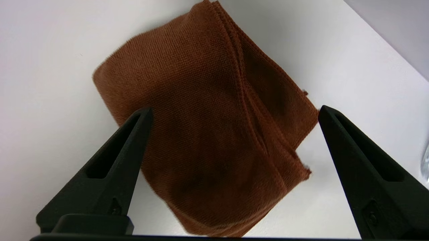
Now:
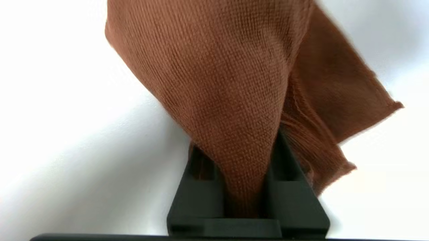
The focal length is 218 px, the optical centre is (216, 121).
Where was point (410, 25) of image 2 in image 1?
[305, 61]
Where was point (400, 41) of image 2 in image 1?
[302, 71]
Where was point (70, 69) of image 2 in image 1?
[66, 137]
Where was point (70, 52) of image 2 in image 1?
[65, 124]
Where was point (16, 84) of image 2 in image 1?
[23, 157]
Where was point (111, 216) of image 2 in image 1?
out of view
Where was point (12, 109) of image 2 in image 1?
[21, 178]
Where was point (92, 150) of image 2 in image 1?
hidden
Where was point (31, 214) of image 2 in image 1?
out of view
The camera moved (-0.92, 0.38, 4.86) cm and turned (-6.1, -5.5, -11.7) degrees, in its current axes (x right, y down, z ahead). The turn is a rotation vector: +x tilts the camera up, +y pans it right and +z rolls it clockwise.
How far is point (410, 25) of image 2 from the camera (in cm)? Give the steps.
Match in image 1: (305, 61)
Lens distortion: small
With the camera's turn undone = (305, 61) rotated by (6.1, 5.5, 11.7) degrees = (348, 55)
Shift in x = 348 - 410 = -62 px
Pixels from centre = 348 - 216 = 132 px
Depth = (focal length * move right - pixels from centre * move ahead) / shift = (218 * (-0.92) - 132 * 4.86) / (-62) = (-200.56 - 641.52) / (-62) = -842.08 / (-62) = 13.6 cm
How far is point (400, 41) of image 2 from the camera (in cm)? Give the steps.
Match in image 1: (302, 71)
Lens distortion: small
With the camera's turn undone = (302, 71) rotated by (6.1, 5.5, 11.7) degrees = (342, 65)
Shift in x = 342 - 400 = -58 px
Pixels from centre = 342 - 216 = 126 px
Depth = (focal length * move right - pixels from centre * move ahead) / shift = (218 * (-0.92) - 126 * 4.86) / (-58) = (-200.56 - 612.36) / (-58) = -812.92 / (-58) = 14.0 cm
